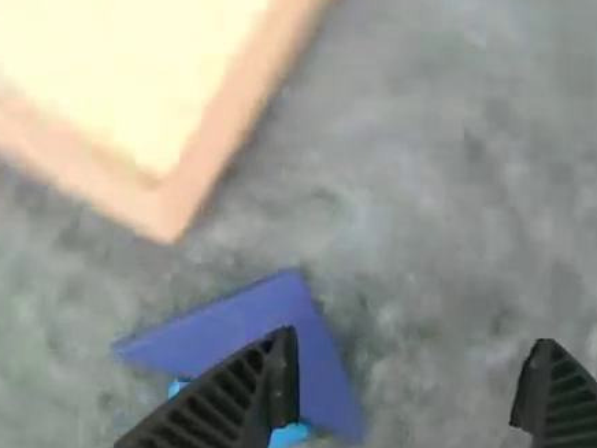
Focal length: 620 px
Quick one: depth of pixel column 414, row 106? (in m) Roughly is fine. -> The depth is 0.17 metres.
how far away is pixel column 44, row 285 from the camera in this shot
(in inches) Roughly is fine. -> Looks like 6 inches.
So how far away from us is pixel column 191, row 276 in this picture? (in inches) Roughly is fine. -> It's roughly 6 inches from the lens.
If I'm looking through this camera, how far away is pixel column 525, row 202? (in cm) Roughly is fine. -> 17 centimetres or so.
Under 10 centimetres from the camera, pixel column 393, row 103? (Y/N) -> N
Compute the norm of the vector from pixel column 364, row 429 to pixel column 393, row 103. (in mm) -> They're about 87 millimetres apart.
